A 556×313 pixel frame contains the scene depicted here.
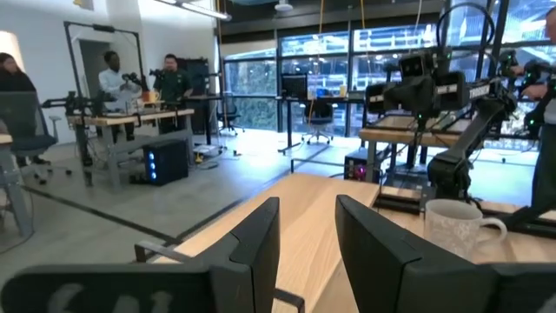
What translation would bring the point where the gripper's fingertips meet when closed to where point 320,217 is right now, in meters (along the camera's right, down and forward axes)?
(0.051, 0.072, 0.331)

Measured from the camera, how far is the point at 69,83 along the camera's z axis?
3879 mm

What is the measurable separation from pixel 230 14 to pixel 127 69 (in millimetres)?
2237

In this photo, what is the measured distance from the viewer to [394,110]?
22.49 inches

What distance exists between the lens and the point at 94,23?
12.626ft

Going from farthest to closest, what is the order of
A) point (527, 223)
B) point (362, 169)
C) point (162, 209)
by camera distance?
point (162, 209)
point (362, 169)
point (527, 223)

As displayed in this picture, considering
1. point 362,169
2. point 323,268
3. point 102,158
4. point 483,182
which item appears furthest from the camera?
point 102,158

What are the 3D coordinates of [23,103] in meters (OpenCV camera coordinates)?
(-2.994, -0.643, 3.231)

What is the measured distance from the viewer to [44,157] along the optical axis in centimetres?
373.2

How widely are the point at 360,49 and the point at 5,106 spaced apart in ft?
14.902

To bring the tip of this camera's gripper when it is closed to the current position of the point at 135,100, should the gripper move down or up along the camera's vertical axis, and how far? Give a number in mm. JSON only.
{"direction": "up", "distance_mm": 688}

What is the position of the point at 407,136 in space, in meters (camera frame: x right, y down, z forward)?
(0.829, -0.153, 1.844)

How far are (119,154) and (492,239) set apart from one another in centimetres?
330.7

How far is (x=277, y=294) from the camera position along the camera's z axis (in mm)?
234

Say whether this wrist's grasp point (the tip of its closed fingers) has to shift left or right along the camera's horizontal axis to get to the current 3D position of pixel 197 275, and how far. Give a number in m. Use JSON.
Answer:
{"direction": "left", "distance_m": 0.021}

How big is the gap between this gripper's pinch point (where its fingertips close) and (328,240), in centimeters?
28.7

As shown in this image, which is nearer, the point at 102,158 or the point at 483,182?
the point at 483,182

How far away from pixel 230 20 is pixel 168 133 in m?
2.796

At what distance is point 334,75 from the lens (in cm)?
446.1

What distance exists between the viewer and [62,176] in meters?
3.755

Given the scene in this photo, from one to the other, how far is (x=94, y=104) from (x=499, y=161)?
16.328 ft

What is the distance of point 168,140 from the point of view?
332.2cm

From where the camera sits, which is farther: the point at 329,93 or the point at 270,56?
the point at 270,56

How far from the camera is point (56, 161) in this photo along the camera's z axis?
3823mm

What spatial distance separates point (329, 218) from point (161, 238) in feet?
7.024

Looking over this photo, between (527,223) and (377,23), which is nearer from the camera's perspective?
(527,223)

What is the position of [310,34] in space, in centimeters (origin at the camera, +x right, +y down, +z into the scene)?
(48.1, -203.2, 456.1)
